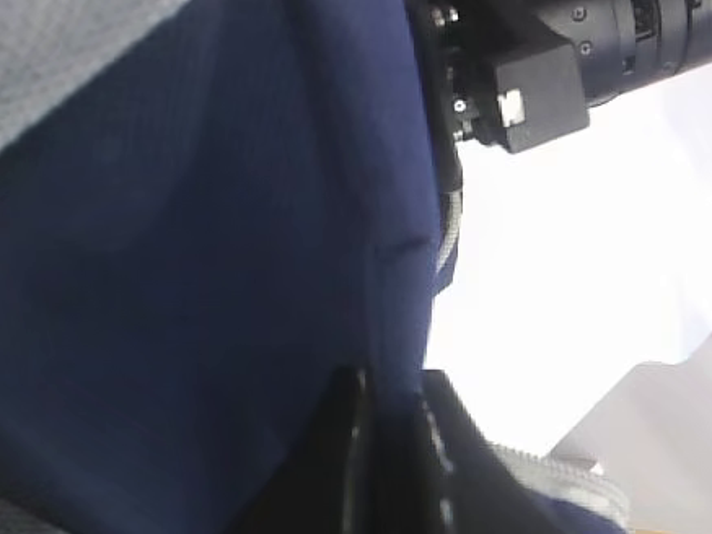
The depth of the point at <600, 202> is 485 mm.
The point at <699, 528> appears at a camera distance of 1303 mm.
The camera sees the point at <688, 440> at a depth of 1215 mm.
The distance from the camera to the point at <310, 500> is 83 mm.
